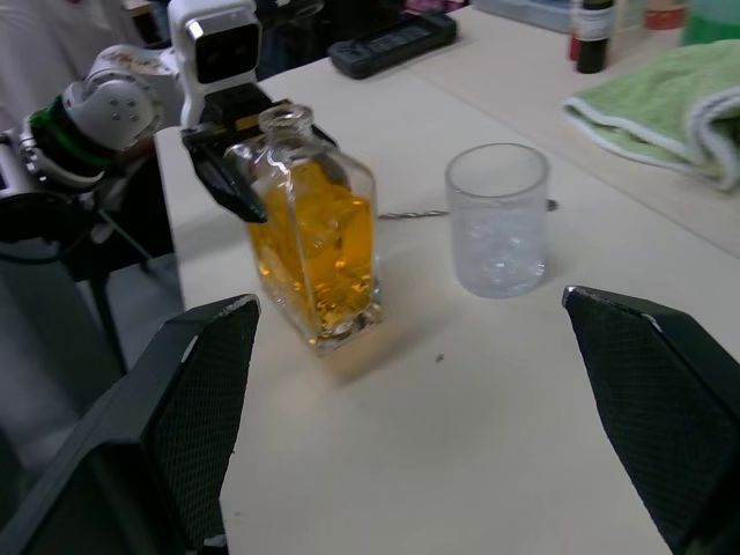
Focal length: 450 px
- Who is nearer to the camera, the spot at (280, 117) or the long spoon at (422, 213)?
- the spot at (280, 117)
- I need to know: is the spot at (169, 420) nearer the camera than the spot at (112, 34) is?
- yep
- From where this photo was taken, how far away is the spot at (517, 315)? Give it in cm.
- 33.2 centimeters
